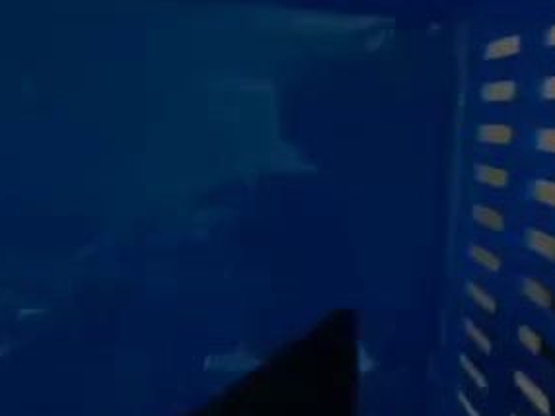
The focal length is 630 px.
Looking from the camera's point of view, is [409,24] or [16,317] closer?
[409,24]

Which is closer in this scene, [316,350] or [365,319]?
[316,350]

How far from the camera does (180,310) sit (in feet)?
0.44

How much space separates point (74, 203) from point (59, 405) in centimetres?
4.3

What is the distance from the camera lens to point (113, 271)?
0.13 metres

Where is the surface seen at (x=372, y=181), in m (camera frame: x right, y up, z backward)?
(0.019, 0.005, -0.123)

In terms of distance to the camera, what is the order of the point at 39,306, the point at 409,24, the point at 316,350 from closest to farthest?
the point at 316,350, the point at 409,24, the point at 39,306

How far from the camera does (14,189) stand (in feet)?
0.44

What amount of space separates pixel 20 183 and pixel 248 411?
0.275ft

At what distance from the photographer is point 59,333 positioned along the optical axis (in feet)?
0.45

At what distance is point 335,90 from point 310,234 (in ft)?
0.09

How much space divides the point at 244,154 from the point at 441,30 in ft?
0.15

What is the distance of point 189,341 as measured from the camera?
0.444ft

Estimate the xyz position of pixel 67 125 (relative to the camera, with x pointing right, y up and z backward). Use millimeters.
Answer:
(-39, 16, -130)

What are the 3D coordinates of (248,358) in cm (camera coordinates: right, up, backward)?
(-0.6, -3.2, -13.5)

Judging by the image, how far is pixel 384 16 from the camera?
118 millimetres

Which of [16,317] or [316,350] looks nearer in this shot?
[316,350]

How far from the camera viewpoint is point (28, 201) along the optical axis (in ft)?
0.44

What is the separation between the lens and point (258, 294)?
5.19 inches

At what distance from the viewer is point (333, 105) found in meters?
0.12

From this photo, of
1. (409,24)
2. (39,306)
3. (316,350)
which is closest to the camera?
(316,350)

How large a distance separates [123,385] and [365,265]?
5.7cm
